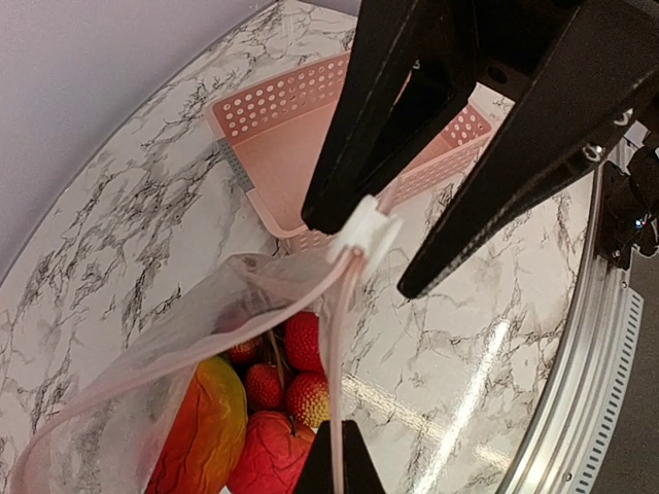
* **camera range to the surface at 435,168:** 0.37 metres
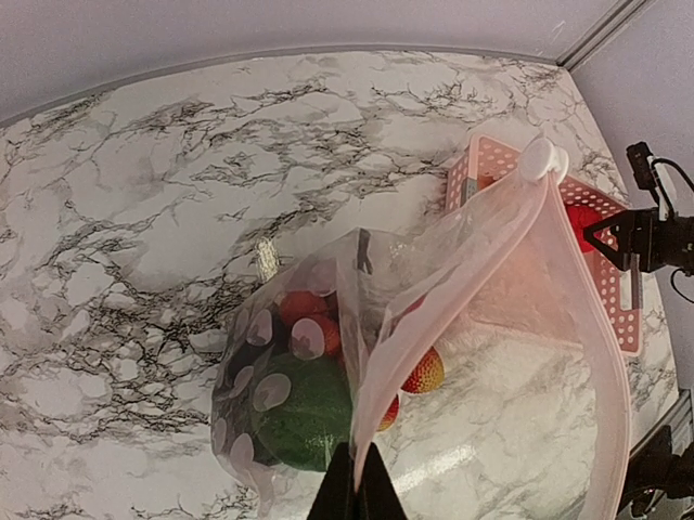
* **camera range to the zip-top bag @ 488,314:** 0.40 metres
